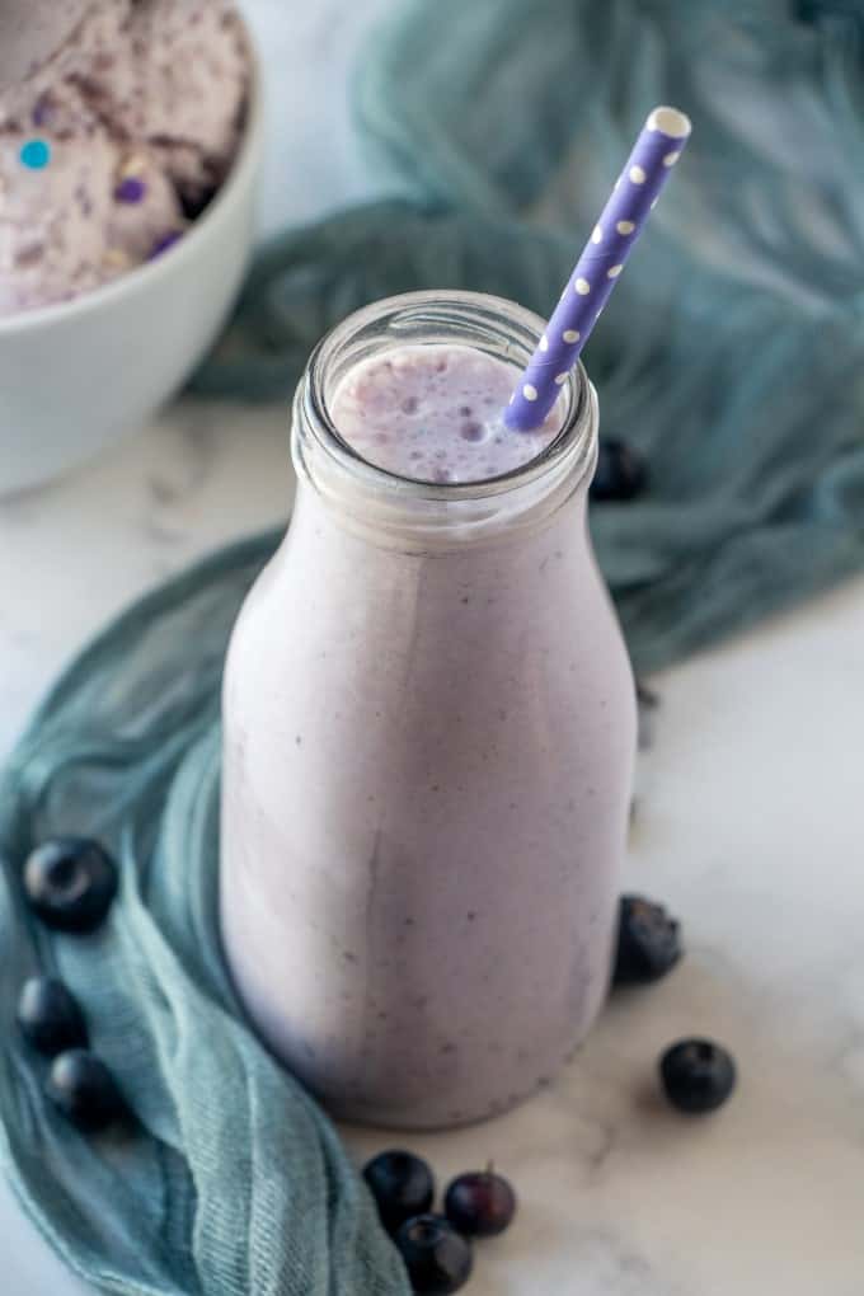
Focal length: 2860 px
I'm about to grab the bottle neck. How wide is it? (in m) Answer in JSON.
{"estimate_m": 0.045}
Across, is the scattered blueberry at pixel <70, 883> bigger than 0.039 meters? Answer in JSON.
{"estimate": false}
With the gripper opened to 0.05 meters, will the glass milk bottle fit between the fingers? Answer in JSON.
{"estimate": false}
